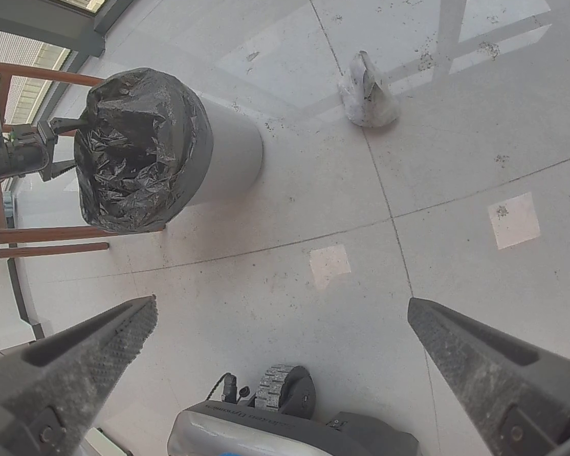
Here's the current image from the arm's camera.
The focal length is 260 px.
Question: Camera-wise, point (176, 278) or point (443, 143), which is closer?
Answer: point (443, 143)

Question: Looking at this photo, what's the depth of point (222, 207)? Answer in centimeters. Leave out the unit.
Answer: 58.2

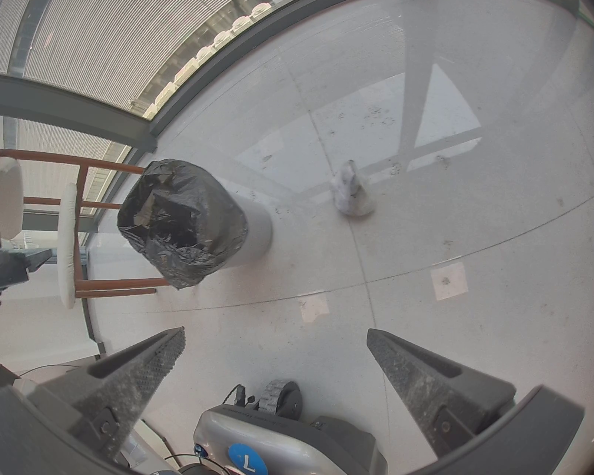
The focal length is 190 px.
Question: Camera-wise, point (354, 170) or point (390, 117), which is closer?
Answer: point (354, 170)

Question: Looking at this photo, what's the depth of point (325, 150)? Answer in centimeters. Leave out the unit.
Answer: 46.6

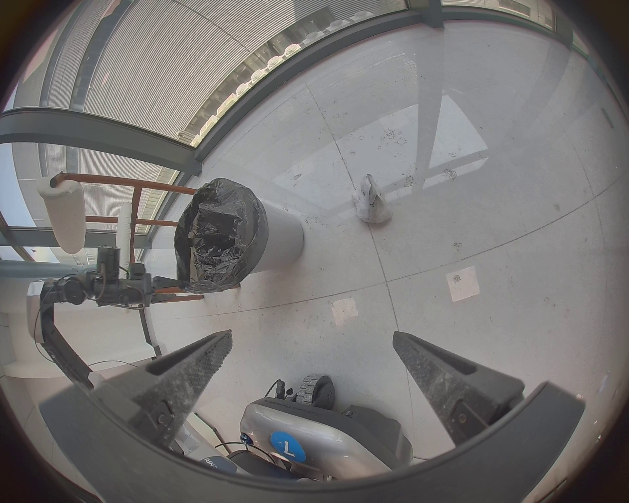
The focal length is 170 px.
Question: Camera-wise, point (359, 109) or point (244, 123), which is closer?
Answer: point (359, 109)

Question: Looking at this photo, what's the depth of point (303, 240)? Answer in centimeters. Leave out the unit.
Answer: 52.5

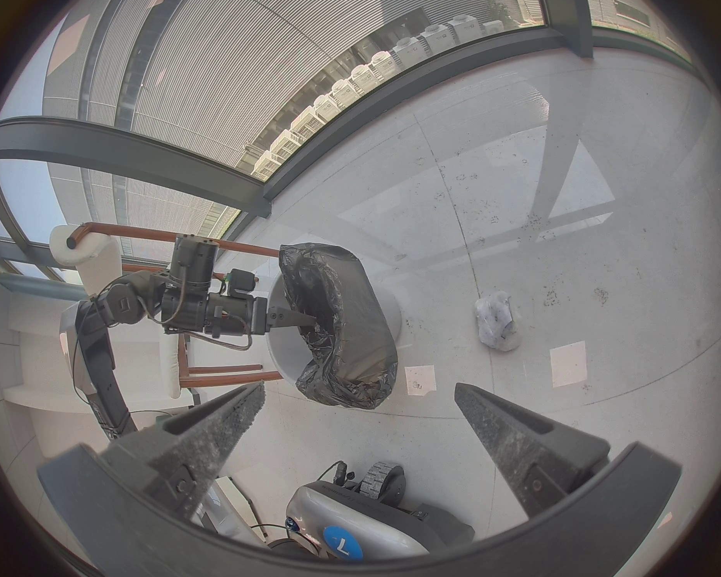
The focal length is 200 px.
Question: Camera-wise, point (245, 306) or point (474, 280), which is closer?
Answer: point (245, 306)

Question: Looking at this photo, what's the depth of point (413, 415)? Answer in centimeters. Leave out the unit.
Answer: 43.2

